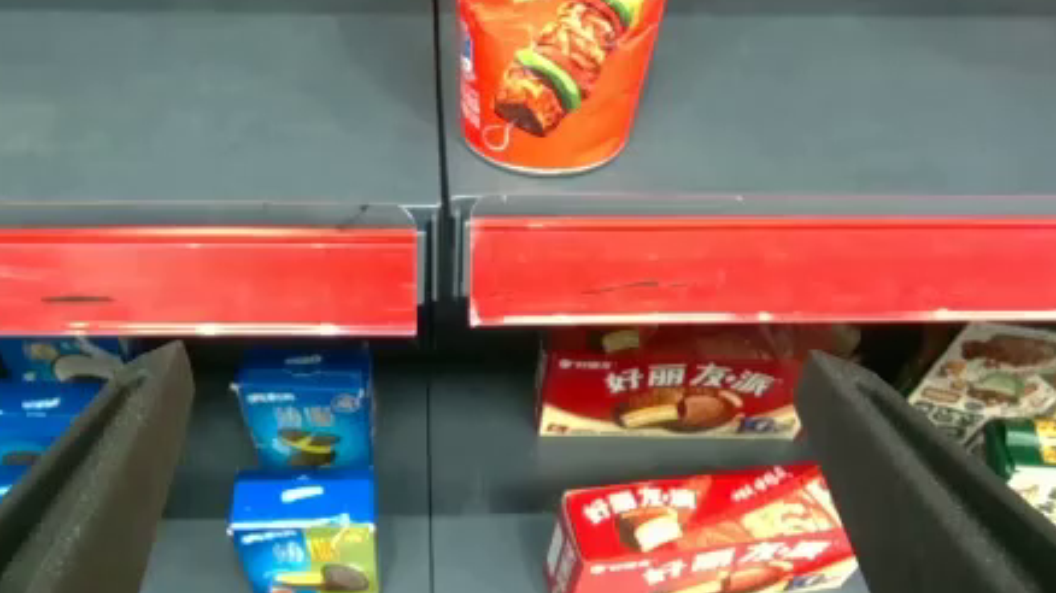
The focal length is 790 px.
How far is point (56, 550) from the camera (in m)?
0.08
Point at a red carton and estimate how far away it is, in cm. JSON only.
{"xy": [690, 543], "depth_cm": 52.9}
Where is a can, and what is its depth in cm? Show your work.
Position in the image: (560, 20)
Opposite edges: (461, 68), (644, 68)
Apparent size = 644 - 461 = 183 px
Physical size ≈ 6.2 cm
Depth = focal length * physical size / apparent size = 790 * 6.2 / 183 = 26.8 cm
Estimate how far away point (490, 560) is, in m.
0.62
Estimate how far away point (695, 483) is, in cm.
55.4
